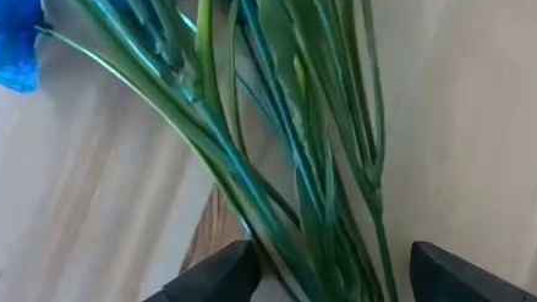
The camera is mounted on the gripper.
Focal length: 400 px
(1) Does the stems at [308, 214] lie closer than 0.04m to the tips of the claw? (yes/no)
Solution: yes
